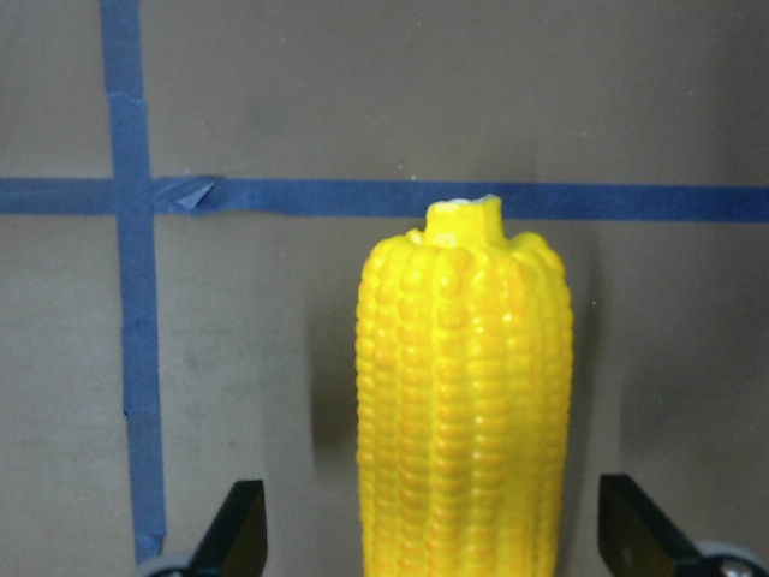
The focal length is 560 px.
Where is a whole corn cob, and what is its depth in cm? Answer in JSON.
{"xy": [463, 343], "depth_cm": 11.3}
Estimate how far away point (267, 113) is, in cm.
14.9
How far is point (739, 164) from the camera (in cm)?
15.2
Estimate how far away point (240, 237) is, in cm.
15.4
